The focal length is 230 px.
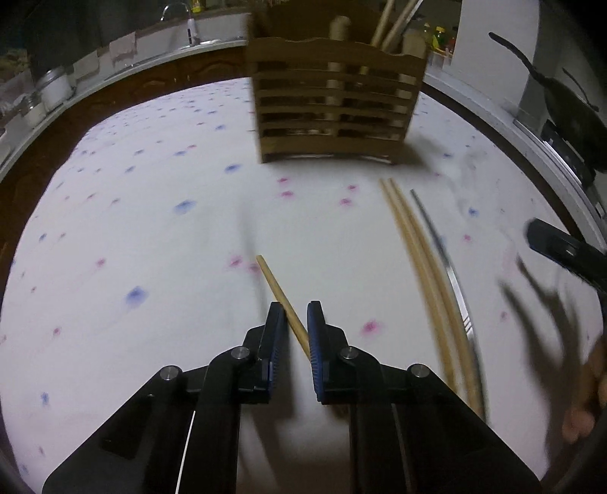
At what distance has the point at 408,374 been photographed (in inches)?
2.52

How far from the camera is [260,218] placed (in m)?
0.167

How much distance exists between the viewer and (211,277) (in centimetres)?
13.9

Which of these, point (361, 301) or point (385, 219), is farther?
point (385, 219)

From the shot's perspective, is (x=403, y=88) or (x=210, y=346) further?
(x=403, y=88)

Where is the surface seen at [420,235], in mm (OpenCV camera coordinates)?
(98, -11, 161)

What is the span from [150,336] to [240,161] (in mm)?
169

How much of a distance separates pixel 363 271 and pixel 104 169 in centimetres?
31.9

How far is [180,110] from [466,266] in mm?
433

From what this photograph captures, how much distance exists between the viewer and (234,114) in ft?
0.911

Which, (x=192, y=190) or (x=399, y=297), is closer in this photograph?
(x=399, y=297)

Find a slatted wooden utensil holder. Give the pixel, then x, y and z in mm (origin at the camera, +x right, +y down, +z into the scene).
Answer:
[334, 103], at (35, -121, 164)

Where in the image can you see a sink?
[190,42]

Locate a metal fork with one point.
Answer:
[444,258]

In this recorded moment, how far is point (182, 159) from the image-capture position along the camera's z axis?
21.5cm

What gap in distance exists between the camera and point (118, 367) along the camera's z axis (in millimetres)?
100

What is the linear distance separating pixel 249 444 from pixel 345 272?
11.4cm

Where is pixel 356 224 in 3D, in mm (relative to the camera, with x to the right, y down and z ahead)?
(47, -19, 166)

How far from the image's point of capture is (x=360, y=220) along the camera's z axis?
0.168 metres

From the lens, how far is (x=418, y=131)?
10.56 inches

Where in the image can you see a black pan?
(569, 106)
